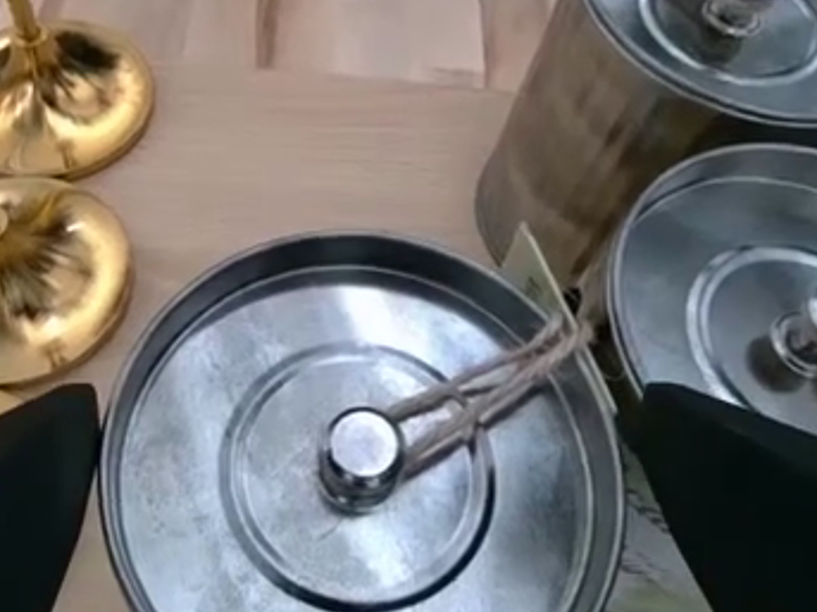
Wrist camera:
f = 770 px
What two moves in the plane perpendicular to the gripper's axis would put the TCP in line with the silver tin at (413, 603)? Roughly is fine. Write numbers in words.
Zero centimetres right, two centimetres down.
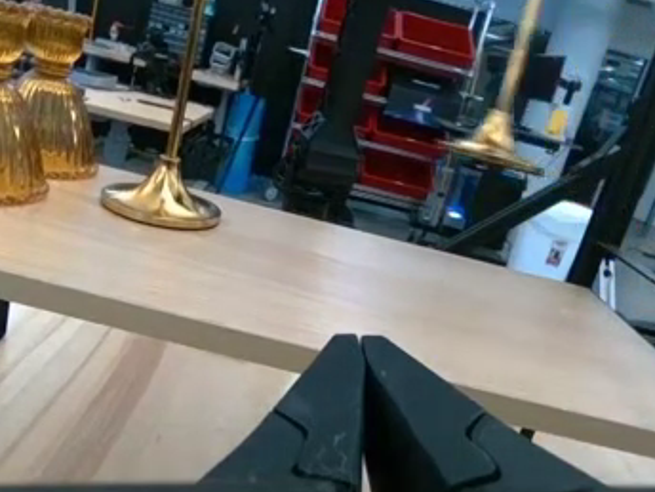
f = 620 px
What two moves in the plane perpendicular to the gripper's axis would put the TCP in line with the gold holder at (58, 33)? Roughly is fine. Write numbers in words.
Fifteen centimetres left, six centimetres up.
